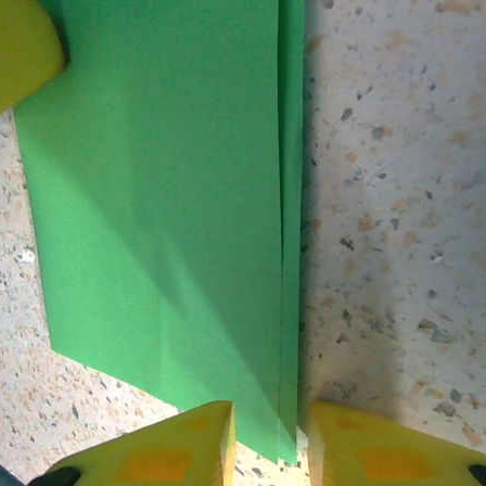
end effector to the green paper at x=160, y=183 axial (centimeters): 3.0
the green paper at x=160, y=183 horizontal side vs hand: left
